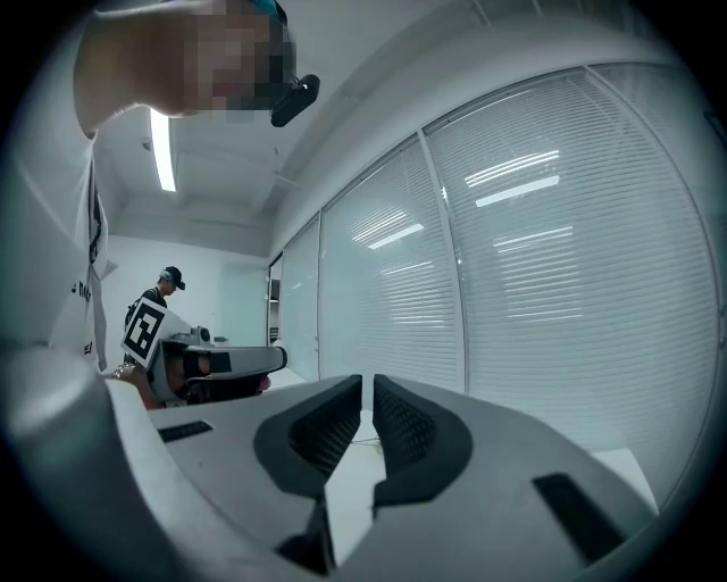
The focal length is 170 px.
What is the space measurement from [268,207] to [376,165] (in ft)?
9.53

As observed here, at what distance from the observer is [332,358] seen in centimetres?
119.0

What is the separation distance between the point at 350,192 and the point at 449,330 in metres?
1.23

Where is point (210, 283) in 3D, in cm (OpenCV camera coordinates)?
(-261.1, -7.9, 232.8)

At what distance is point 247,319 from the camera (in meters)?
2.63

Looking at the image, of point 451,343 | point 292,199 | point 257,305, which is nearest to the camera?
point 451,343

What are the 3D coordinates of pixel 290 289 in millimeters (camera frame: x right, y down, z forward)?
(-894, 12, 1955)

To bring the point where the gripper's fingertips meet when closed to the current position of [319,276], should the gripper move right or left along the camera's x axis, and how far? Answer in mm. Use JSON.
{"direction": "left", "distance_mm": 382}

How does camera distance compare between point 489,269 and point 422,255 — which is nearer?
point 489,269

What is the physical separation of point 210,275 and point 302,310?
2.19m

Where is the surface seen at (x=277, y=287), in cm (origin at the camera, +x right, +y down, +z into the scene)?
(-165.6, -2.4, 305.2)

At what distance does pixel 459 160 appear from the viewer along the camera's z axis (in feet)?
2.12

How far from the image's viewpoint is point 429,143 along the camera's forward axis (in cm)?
76.9

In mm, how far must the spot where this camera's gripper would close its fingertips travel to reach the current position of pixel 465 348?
640

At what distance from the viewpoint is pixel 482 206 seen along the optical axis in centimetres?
57.7

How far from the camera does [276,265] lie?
114.66 inches

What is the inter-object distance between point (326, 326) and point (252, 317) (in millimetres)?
2223

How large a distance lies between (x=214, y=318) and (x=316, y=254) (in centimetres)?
232.7

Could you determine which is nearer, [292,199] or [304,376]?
[304,376]

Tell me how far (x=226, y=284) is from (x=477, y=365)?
11.310 feet

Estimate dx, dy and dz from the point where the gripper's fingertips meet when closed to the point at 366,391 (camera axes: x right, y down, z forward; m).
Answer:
(0.015, 0.553, 0.810)

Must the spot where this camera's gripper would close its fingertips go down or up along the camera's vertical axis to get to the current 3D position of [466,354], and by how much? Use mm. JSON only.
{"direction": "down", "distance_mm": 199}

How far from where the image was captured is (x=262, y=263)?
2.99 metres

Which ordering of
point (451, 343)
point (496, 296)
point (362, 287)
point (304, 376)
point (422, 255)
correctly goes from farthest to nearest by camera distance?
1. point (304, 376)
2. point (362, 287)
3. point (422, 255)
4. point (451, 343)
5. point (496, 296)

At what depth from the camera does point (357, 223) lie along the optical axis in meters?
1.16

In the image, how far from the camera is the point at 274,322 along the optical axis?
2907 millimetres

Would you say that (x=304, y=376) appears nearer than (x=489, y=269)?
No
